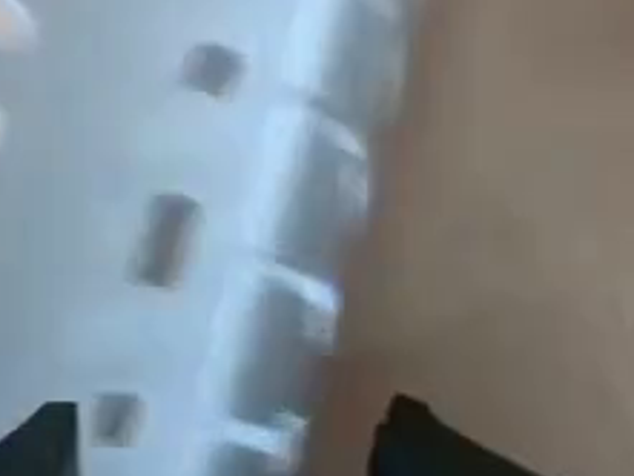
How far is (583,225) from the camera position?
0.442 ft

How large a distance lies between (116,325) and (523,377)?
5.7cm

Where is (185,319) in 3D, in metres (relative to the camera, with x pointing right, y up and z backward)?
(-0.020, -0.012, -0.135)

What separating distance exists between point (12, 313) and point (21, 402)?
14mm

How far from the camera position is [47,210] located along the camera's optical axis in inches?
5.44

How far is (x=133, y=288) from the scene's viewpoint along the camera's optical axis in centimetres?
13.6

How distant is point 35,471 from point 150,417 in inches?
2.10

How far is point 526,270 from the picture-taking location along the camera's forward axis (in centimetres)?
13.4

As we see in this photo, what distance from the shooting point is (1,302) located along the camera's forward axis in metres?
0.136

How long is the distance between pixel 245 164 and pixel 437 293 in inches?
1.31

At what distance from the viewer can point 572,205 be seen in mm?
135

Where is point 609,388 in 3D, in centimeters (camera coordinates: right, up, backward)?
(3.7, -2.0, -13.0)

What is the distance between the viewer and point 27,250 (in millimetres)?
137

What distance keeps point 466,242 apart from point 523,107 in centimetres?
2.1

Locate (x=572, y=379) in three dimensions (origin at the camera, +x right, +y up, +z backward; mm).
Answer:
(33, -19, -131)

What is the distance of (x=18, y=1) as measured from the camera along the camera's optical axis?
5.62 inches

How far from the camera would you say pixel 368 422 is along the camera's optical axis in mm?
131

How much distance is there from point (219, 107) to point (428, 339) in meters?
0.046
